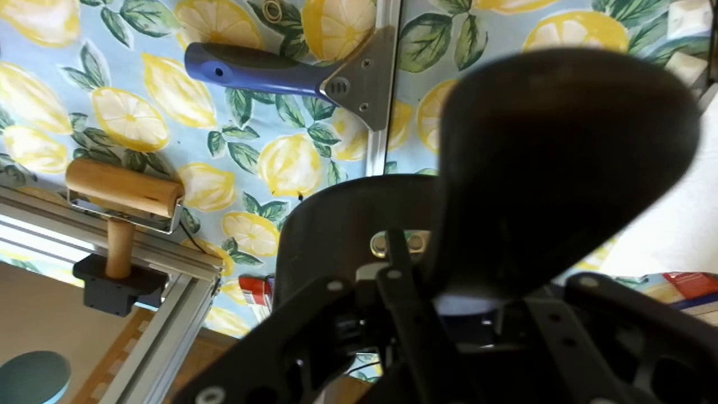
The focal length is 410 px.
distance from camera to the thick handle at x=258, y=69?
32.6cm or so.

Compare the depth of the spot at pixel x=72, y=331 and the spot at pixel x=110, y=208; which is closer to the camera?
It's the spot at pixel x=110, y=208.

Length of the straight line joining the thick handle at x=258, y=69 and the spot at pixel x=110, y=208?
I'd say 27.2cm.

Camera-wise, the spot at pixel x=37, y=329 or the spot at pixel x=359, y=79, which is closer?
The spot at pixel x=359, y=79 is the nearer one.

